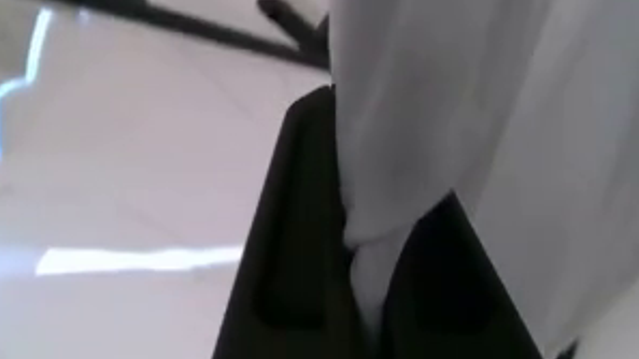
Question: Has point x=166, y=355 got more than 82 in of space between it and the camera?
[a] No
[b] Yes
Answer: [a] No

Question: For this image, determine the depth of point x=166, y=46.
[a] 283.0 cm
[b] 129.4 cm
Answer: [b] 129.4 cm

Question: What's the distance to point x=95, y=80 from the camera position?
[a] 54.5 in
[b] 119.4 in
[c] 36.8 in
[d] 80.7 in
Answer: [a] 54.5 in

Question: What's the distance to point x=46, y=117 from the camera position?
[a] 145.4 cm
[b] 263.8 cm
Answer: [a] 145.4 cm

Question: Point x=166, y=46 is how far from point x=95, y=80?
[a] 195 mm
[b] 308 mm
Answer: [a] 195 mm

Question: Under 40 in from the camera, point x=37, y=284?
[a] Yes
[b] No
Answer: [b] No

